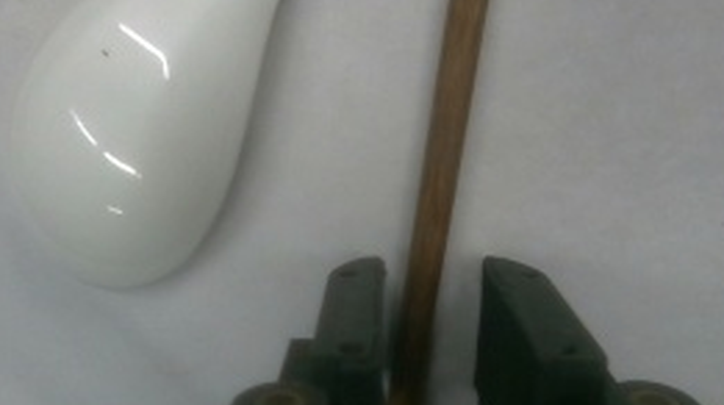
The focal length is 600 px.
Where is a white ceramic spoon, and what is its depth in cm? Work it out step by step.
Pixel: (137, 90)
Endpoints: (41, 56), (244, 120)
Size in pixels = √((244 - 41)² + (120 - 56)²) = 213 px
Actual size ≈ 4.0 cm
Depth = focal length × actual size / size in pixels = 600 × 4.0 / 213 = 11.3 cm
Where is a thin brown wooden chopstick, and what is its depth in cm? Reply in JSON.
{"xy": [436, 214], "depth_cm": 10.9}
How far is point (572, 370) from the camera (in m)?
0.07
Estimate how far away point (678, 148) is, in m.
0.10
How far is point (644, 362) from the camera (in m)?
0.11
